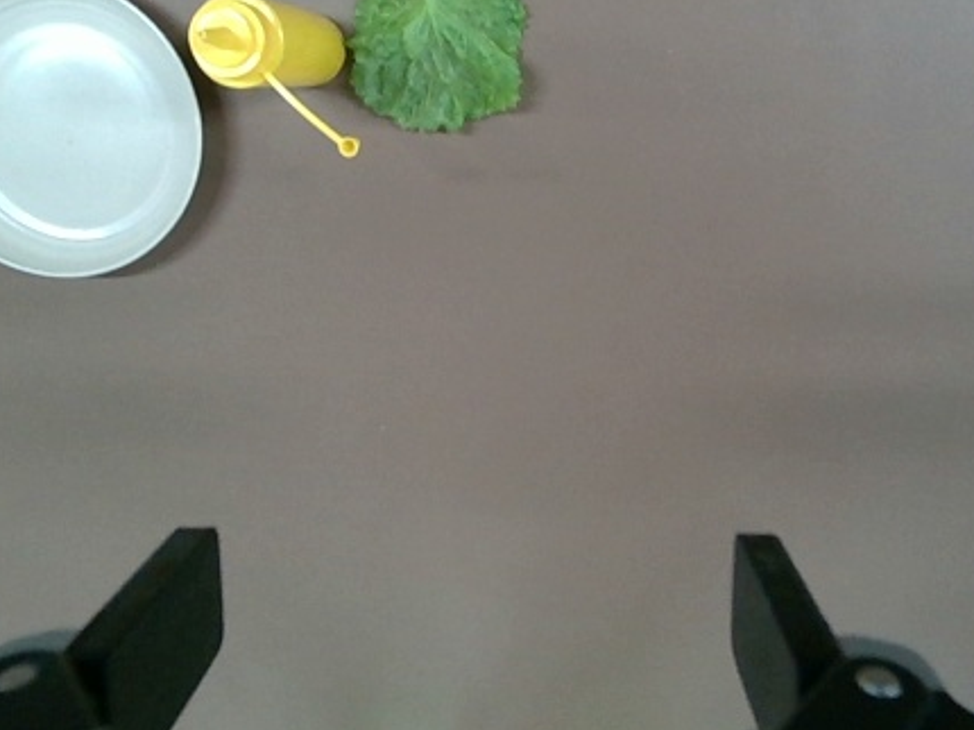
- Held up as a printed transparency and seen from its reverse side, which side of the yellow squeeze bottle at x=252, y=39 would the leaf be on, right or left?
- Left
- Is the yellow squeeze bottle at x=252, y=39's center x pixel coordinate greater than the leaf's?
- No
